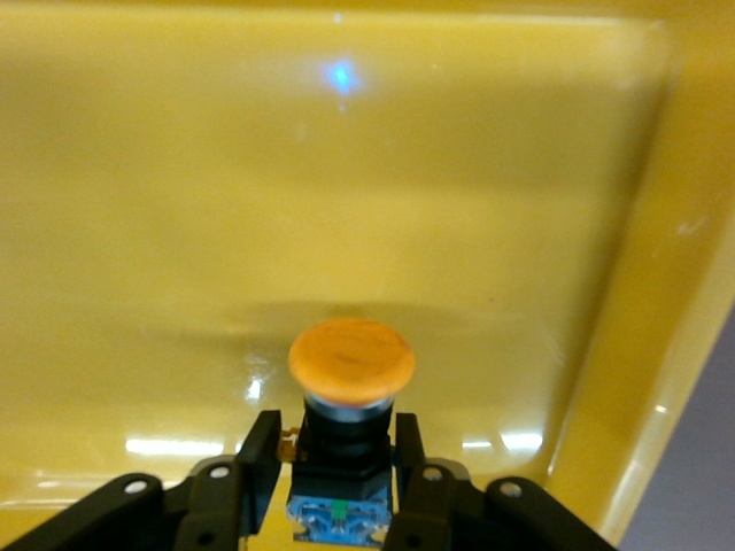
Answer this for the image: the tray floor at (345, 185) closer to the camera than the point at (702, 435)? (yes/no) yes
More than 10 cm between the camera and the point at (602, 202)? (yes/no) yes
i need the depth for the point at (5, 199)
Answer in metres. 0.146 m
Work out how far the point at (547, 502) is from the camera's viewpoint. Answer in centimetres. 10.4 cm
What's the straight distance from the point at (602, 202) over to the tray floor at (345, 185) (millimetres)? 89 mm
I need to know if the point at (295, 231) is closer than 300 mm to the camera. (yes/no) yes
